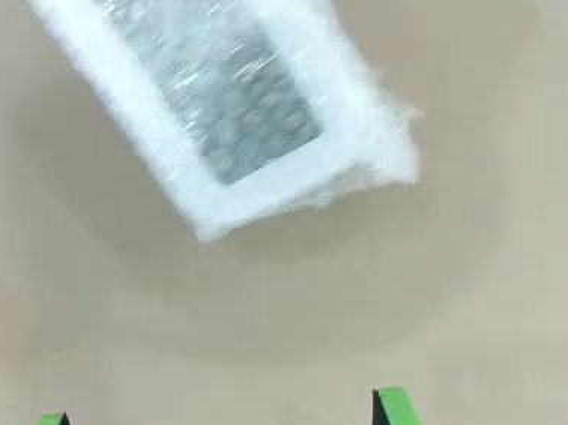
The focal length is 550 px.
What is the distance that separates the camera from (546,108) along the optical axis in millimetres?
225

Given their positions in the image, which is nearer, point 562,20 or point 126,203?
point 562,20

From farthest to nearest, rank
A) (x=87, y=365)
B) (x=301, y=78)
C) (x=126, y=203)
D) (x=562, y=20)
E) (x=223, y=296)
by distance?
(x=87, y=365)
(x=223, y=296)
(x=126, y=203)
(x=562, y=20)
(x=301, y=78)

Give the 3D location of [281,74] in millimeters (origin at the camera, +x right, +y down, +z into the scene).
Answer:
(0, -44, 171)

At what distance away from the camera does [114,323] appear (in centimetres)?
28.1

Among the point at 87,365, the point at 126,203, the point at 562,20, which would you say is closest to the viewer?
the point at 562,20

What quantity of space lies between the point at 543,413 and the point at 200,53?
0.292m

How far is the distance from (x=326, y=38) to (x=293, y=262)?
0.408 feet

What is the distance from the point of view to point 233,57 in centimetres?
16.9

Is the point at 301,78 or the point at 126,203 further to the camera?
the point at 126,203

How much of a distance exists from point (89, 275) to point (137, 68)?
0.137 meters

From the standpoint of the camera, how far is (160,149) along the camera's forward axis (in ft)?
0.599

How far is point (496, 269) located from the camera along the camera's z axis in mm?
260

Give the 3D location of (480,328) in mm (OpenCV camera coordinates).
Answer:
(106, 59, 275)

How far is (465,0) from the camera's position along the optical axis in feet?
0.681

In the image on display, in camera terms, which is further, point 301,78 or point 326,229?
point 326,229

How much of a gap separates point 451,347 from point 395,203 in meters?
0.093

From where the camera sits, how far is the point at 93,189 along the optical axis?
24.8 cm

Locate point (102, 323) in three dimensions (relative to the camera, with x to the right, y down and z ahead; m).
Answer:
(-0.098, 0.060, 0.281)

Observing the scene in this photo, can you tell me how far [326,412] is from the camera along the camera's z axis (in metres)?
0.303

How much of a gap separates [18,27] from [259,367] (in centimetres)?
21.2

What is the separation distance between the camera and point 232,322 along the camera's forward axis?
0.277 meters

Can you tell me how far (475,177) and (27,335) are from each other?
256 millimetres
